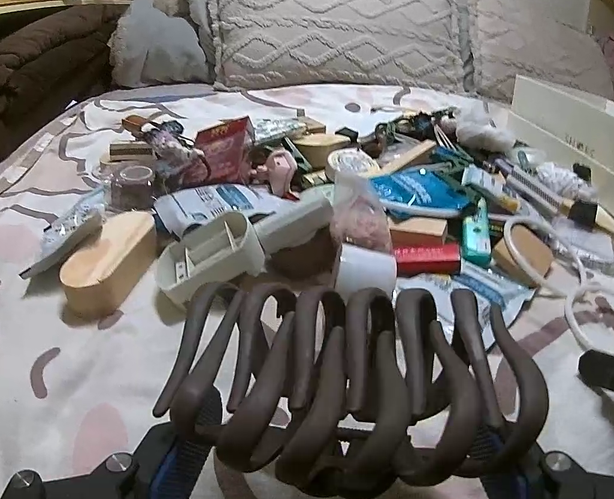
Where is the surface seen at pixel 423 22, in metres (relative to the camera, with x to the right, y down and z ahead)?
(0.296, -0.624, 0.826)

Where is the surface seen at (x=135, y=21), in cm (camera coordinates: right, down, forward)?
(-44.9, -59.8, 74.4)

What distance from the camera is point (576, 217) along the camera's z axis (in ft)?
0.96

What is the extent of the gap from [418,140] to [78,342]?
425 mm

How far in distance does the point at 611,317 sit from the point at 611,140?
0.29m

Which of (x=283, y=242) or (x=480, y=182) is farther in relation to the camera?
(x=480, y=182)

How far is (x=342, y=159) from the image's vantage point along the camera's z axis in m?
0.34

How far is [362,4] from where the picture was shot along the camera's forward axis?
0.79m

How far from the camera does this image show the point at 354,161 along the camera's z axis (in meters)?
0.34

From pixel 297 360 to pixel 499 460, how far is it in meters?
0.05

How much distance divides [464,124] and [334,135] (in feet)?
0.52

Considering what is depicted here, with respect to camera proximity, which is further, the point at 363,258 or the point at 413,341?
the point at 363,258

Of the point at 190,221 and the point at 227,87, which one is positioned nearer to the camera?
the point at 190,221

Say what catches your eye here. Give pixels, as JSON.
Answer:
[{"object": "patterned bedspread", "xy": [8, 389]}]

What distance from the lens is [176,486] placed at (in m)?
0.07

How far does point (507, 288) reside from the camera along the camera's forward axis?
8.18 inches

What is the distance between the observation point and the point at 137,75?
2.707 feet

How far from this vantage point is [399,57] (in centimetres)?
84.7
